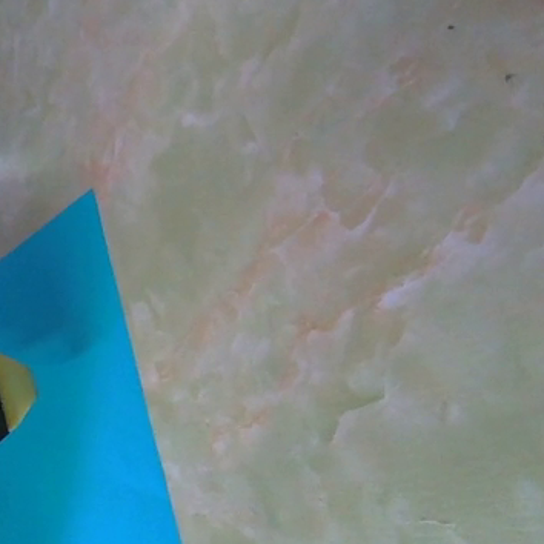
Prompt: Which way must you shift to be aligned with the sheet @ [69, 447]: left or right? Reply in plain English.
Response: From what I can see, left.

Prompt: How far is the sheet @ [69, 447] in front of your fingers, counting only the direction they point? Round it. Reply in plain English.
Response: Something like 16 cm.

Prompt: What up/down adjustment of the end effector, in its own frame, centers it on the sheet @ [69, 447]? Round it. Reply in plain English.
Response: Go 16 cm down.

